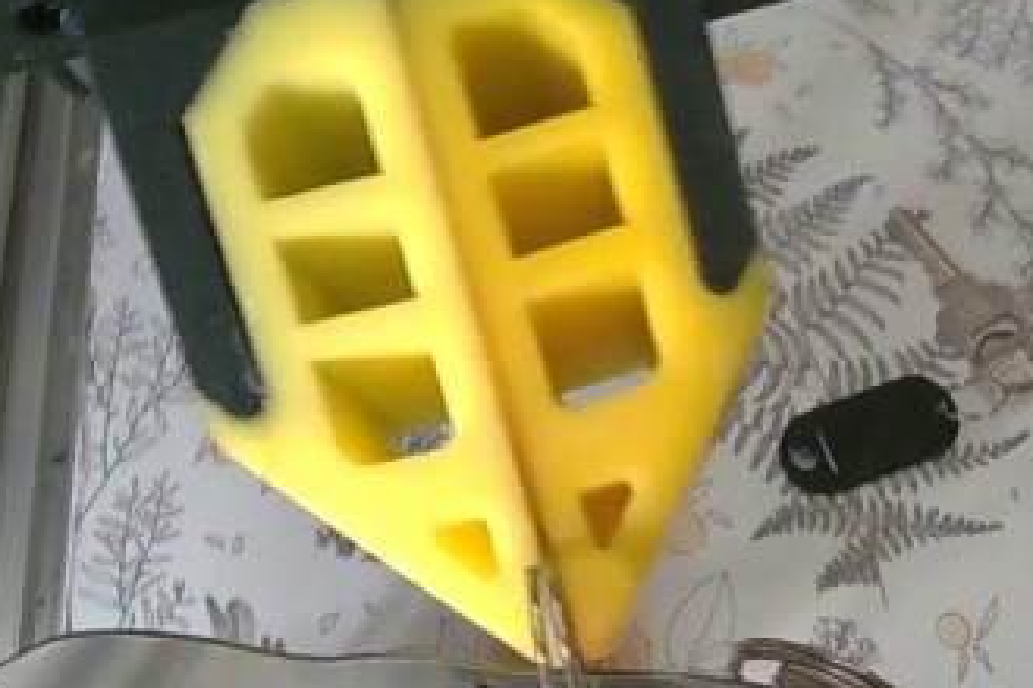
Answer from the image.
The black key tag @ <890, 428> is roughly 2.1 cm across.
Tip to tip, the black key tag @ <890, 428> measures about 4.8 cm.
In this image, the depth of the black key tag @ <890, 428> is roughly 30.9 cm.
